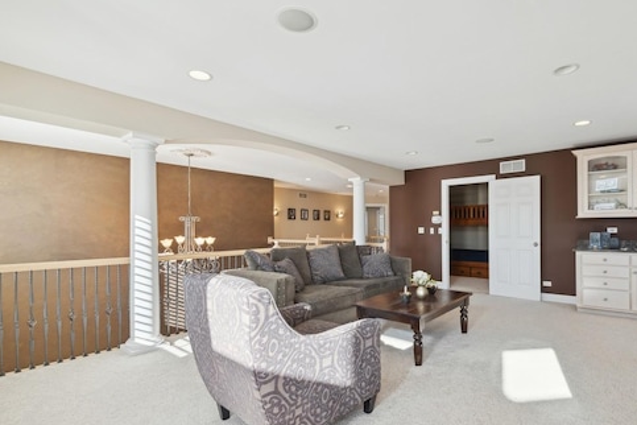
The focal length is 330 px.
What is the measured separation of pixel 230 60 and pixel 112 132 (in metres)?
1.60

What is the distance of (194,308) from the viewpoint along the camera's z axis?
1.97 m

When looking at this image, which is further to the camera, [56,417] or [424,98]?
[424,98]

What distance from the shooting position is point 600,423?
1.72 meters

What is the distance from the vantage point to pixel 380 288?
14.1 feet

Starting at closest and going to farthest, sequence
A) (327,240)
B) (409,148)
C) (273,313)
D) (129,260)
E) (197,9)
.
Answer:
(273,313) < (197,9) < (129,260) < (409,148) < (327,240)

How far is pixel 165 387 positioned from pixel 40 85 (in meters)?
2.55

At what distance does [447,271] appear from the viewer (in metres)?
6.12

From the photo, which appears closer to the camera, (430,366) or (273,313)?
(273,313)

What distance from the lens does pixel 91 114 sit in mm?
3159

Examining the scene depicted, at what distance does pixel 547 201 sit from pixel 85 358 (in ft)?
20.8

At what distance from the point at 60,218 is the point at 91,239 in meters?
0.50

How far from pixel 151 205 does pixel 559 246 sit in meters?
5.69

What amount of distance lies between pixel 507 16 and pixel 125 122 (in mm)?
3221

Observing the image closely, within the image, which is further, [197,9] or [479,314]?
[479,314]

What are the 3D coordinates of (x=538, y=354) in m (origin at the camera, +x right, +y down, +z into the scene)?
(2.04, 1.31, 2.74)

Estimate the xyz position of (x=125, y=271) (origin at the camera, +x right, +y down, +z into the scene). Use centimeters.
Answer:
(-320, 102, 601)

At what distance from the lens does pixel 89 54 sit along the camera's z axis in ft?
8.52

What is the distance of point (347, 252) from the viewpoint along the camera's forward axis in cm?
489

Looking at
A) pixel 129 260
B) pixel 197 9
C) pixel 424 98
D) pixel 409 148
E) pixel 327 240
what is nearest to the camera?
pixel 197 9

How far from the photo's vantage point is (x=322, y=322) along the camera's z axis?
8.14ft

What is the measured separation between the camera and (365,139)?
4549 mm

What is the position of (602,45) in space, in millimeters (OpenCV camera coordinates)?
(1911, -1121, 2057)
